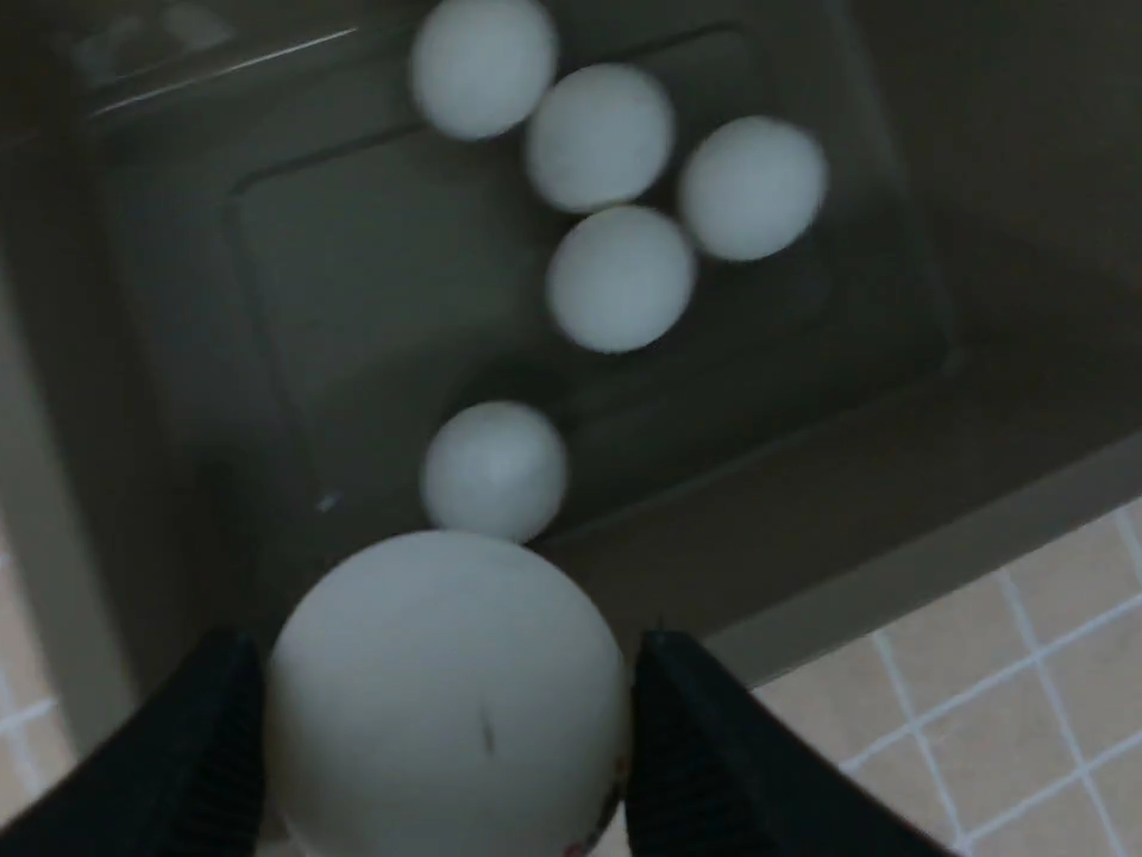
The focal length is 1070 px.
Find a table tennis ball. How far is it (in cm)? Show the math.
Location: (449, 698)
Opposite edges: (267, 693), (628, 693)
Apparent size = 628 - 267 = 361 px
True size: about 3.5 cm
Distance from the camera = focal length * true size / apparent size = 1070 * 3.5 / 361 = 10.4 cm
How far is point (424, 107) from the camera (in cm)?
30.8
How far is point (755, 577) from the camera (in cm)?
24.8
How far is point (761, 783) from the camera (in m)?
0.083
